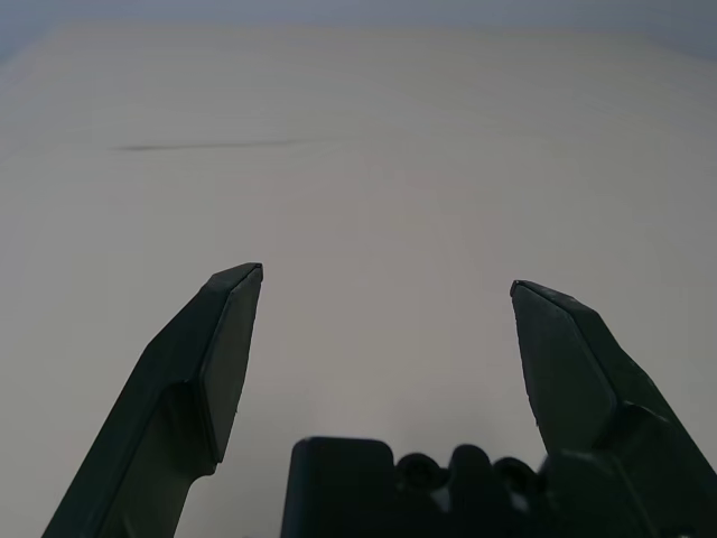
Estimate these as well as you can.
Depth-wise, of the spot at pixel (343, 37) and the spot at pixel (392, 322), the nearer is the spot at pixel (392, 322).
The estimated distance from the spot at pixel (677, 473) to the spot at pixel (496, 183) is 31.1 cm.
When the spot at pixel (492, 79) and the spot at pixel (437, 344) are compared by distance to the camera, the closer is the spot at pixel (437, 344).
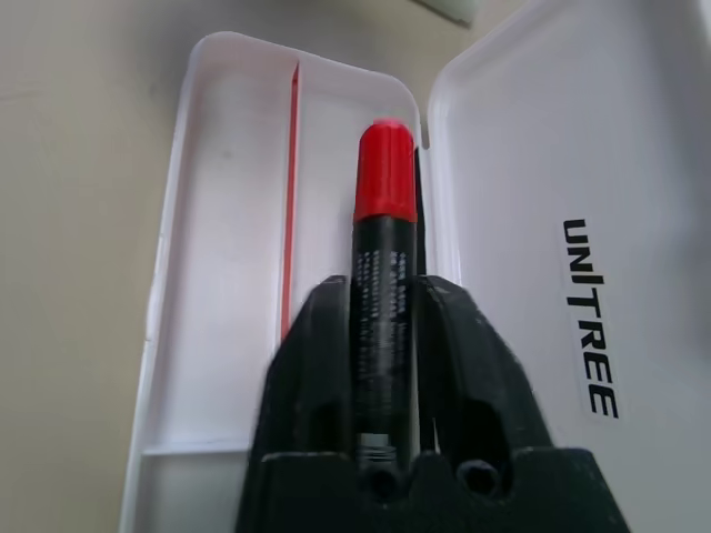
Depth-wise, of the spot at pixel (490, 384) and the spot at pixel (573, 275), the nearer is the spot at pixel (490, 384).
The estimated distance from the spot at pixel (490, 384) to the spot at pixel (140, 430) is 9.2 cm.
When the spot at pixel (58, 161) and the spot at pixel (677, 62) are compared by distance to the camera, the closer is the spot at pixel (677, 62).
